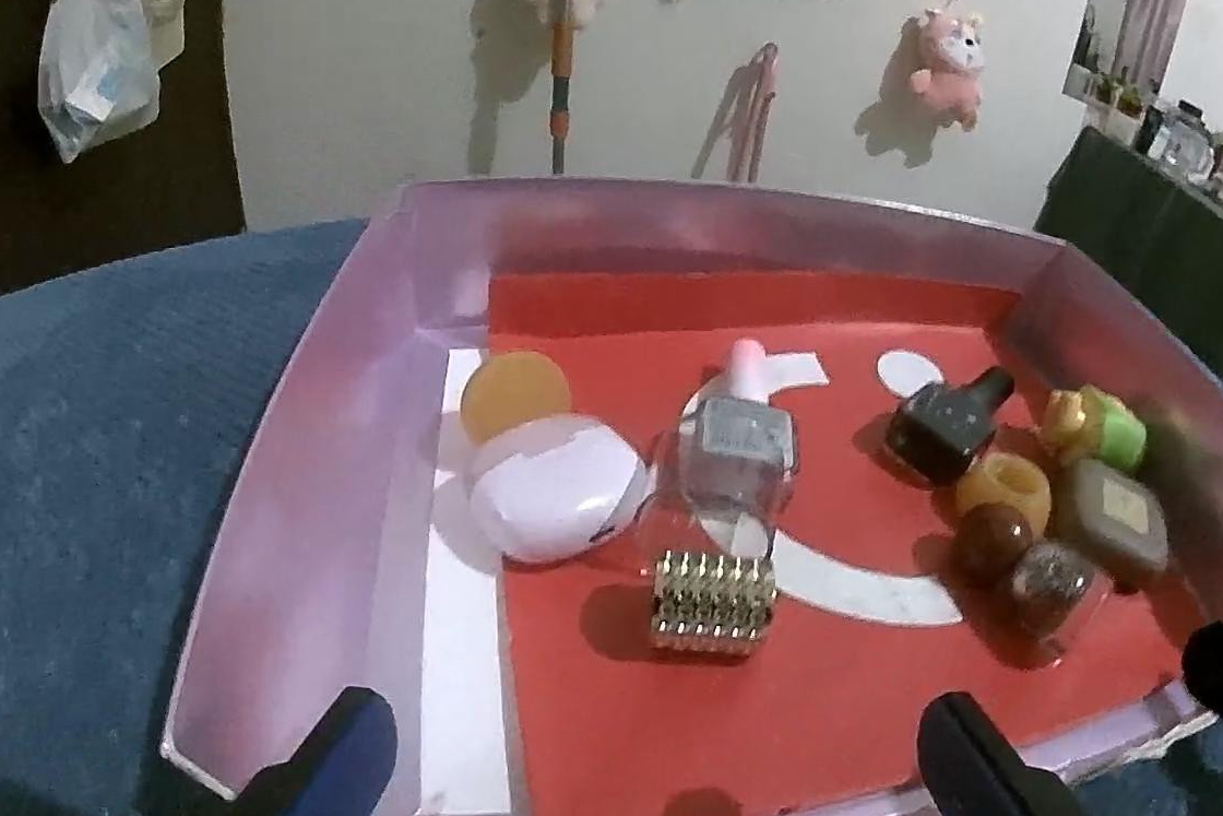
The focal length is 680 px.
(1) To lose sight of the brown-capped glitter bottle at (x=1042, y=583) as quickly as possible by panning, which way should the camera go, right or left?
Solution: Left
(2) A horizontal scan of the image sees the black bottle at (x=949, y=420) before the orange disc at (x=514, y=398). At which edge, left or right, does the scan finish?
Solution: Left
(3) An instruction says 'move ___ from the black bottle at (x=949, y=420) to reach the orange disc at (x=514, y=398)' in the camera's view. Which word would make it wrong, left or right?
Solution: Right
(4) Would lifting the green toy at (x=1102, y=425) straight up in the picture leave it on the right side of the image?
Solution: Yes
